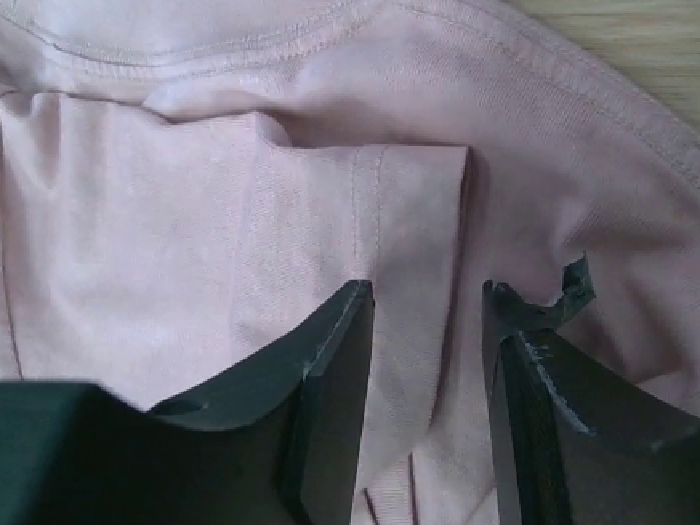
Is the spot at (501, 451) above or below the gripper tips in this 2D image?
In the 2D image, the spot at (501, 451) is below the gripper tips.

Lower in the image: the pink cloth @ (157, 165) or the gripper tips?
In the image, the gripper tips appear lower than the pink cloth @ (157, 165).

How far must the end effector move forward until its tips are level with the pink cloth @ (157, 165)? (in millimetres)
The pink cloth @ (157, 165): 51 mm.

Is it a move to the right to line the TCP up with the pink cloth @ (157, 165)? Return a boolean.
False

